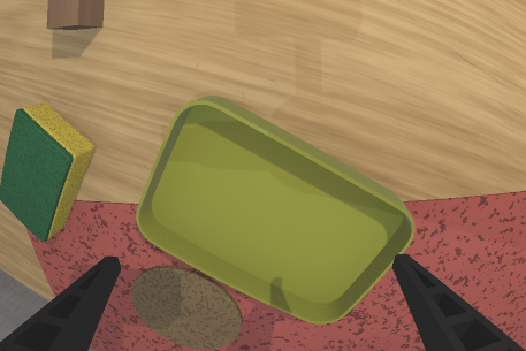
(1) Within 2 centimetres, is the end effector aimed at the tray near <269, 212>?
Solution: No
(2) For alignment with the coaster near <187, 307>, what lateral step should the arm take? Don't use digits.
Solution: Left six centimetres
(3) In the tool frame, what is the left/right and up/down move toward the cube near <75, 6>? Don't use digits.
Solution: Left eleven centimetres, up ten centimetres
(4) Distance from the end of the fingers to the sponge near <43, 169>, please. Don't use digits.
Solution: Eighteen centimetres
